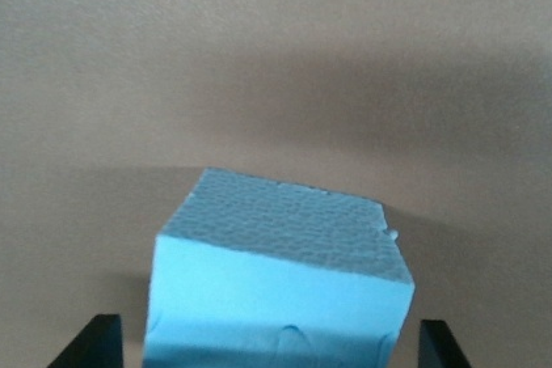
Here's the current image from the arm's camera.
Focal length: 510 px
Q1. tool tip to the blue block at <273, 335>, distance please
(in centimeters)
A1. 5.0 cm.

